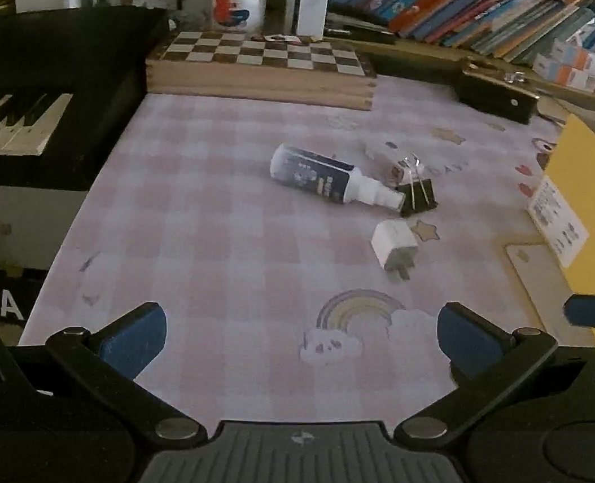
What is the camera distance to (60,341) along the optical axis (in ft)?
0.285

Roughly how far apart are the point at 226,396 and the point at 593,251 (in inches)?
12.03

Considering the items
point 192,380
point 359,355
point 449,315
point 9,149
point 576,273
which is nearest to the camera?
point 449,315

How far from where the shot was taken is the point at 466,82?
552mm

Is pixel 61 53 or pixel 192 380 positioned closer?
pixel 192 380

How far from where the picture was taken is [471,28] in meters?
0.642

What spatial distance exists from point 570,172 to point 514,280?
0.383 feet

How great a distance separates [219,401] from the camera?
22.6 centimetres

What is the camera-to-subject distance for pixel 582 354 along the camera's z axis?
0.077 metres

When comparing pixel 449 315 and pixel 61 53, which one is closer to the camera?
pixel 449 315

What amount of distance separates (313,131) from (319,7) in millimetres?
238

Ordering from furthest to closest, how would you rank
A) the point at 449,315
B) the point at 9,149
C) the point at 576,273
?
1. the point at 9,149
2. the point at 576,273
3. the point at 449,315

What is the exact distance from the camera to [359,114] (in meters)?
0.497

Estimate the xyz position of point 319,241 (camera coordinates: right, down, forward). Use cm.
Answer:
(1.7, 0.0, 33.0)

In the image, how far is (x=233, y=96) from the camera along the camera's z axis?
49.0cm

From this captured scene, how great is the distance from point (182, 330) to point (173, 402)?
0.165 ft

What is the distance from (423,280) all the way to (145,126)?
32.1 cm

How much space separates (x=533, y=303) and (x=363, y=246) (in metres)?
0.150

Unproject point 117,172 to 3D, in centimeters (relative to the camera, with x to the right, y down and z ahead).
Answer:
(-16.6, -6.1, 36.2)

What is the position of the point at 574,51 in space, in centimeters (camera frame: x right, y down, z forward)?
(53.2, -35.2, 61.8)

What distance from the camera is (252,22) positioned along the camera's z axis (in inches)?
24.20

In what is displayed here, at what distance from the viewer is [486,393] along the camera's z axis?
70 mm
